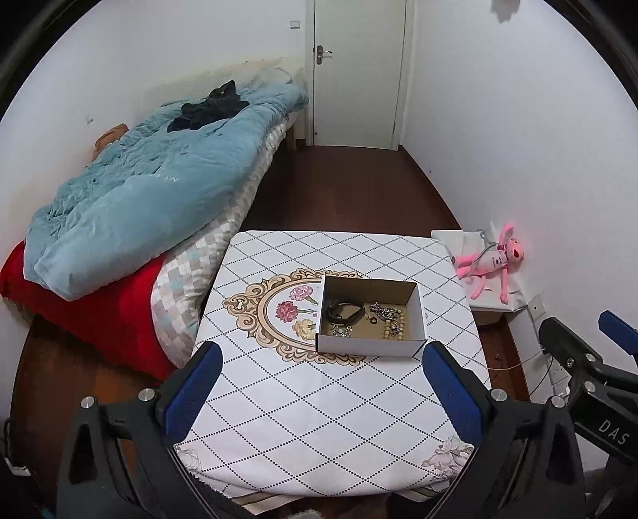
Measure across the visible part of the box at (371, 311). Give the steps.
Physical size ≈ 13.8 cm
Edges: (369, 356), (374, 279)
Size in the image = sqrt((374 - 369)^2 + (356 - 279)^2) = 77 px
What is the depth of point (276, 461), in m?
0.283
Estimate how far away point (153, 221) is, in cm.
44.5
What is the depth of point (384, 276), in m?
0.531
